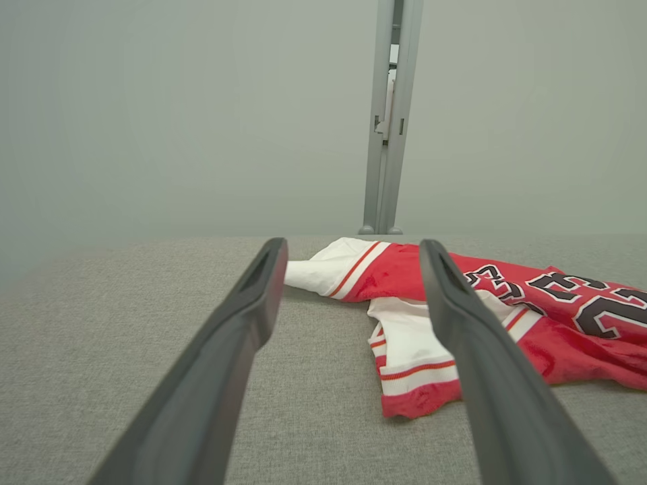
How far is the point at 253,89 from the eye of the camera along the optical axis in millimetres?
649

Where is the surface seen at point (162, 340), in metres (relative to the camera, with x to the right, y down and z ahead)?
(-0.135, 0.082, 0.285)

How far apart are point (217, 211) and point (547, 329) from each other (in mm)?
675

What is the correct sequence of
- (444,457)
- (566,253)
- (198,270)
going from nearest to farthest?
(444,457)
(198,270)
(566,253)

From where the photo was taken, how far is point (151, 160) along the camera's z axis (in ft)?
2.300

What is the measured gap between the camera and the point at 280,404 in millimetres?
233

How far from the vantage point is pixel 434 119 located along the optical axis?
683 millimetres

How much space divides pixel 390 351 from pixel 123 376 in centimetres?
20.0

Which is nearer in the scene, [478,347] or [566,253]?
[478,347]

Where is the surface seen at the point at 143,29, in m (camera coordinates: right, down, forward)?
(-0.327, -0.389, 0.590)

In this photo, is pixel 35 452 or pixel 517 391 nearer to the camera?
pixel 517 391

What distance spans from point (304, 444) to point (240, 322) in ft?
0.570

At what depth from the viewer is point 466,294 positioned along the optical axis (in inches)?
3.28

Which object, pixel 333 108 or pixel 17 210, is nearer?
pixel 333 108

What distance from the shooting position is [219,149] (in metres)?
0.699

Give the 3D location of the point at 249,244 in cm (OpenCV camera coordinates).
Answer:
(-9.9, 0.2, 44.7)

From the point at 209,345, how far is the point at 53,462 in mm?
222

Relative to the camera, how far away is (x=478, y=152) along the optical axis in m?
0.718

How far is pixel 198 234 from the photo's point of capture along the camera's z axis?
783 mm

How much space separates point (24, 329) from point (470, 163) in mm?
785

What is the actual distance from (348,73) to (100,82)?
1.565 ft

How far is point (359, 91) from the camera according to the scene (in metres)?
0.662

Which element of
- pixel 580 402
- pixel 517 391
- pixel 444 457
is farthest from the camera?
pixel 580 402
